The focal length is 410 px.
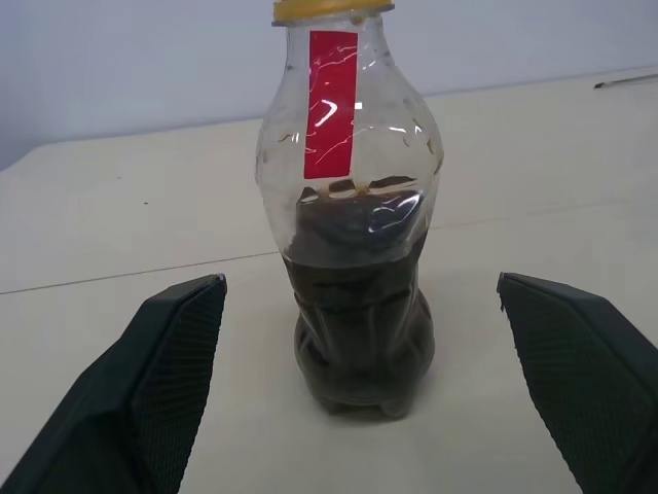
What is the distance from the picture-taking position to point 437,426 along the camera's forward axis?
153 millimetres

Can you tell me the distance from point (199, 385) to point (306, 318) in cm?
5.8

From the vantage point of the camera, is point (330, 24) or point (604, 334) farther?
point (330, 24)

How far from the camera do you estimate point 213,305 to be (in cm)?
9.5

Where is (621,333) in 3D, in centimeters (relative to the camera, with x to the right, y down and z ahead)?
(4.8, 1.4, 6.5)

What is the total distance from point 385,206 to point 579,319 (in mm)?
57

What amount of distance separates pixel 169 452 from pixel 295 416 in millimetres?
100

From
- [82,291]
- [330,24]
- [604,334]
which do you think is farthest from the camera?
[82,291]

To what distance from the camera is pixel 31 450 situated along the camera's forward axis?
0.179 feet

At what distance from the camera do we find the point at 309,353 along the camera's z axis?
14.8 centimetres

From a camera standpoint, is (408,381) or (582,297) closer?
(582,297)

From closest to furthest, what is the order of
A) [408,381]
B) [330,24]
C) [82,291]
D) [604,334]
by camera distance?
[604,334] → [330,24] → [408,381] → [82,291]

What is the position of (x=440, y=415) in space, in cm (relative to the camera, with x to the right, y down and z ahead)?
(4.4, 6.5, 15.7)

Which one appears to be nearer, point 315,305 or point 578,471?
point 578,471

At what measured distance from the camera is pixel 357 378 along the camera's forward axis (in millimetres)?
142

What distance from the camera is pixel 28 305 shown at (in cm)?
24.7

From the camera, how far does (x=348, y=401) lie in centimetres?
14.9

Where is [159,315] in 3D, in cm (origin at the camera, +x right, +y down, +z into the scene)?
(-3.0, 1.2, 7.3)

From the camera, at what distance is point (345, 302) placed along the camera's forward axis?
126 mm

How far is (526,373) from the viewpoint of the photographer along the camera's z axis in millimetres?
91

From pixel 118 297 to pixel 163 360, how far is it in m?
0.205

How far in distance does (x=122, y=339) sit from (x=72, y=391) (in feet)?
0.035
